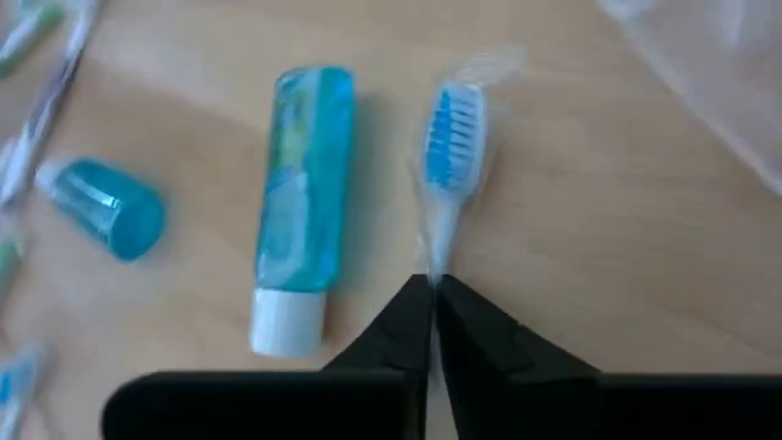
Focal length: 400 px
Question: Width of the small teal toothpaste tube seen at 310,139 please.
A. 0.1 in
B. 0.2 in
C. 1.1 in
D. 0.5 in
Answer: C.

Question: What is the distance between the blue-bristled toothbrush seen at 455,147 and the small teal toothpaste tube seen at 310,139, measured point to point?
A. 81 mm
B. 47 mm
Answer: B.

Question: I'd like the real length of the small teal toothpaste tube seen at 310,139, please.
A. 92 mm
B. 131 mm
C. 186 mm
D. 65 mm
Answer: A.

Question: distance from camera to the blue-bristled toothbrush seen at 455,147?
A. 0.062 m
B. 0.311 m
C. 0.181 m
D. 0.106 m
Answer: D.

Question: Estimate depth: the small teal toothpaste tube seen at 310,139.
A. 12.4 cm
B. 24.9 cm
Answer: A.

